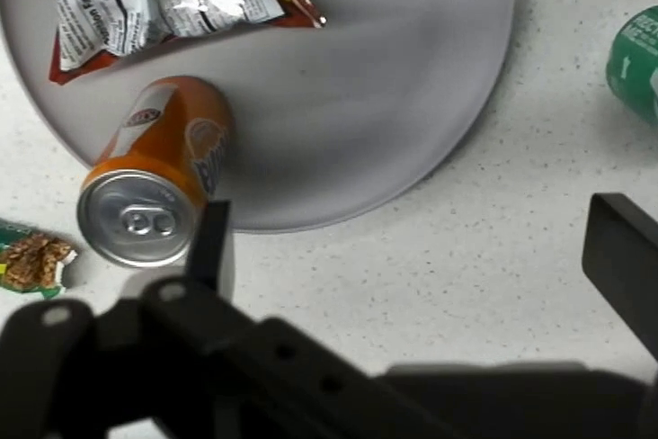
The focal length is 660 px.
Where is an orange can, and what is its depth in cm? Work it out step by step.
Location: (182, 120)
Endpoints: (105, 148), (212, 194)
Size in pixels = √((212 − 105)² + (194 − 148)²) = 116 px
Real size ≈ 5.2 cm
Depth = focal length × real size ÷ size in pixels = 660 × 5.2 ÷ 116 = 29.6 cm
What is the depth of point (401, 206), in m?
0.40
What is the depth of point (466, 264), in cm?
41.5
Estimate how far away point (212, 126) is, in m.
0.34
